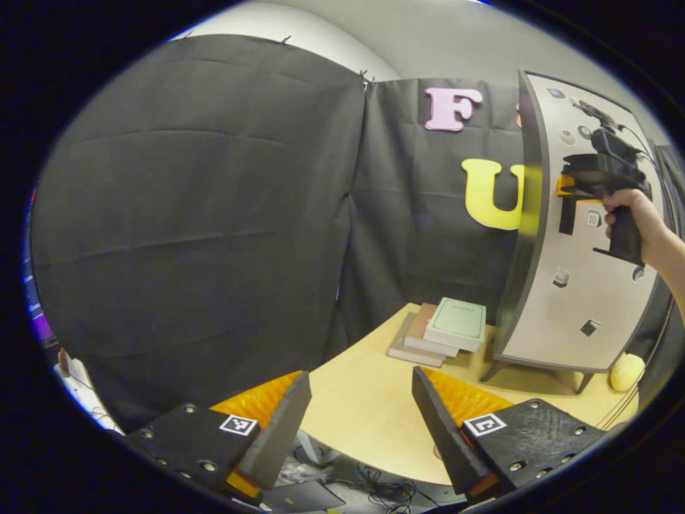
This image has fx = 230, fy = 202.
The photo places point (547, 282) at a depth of 0.32 m.
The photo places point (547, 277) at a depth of 0.32 m.
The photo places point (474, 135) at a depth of 0.74 m.
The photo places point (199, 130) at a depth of 0.46 m.
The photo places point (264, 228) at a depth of 0.73 m.
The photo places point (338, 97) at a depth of 0.82 m.
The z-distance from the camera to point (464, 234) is 0.82 m.
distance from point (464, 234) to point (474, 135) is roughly 0.52 m
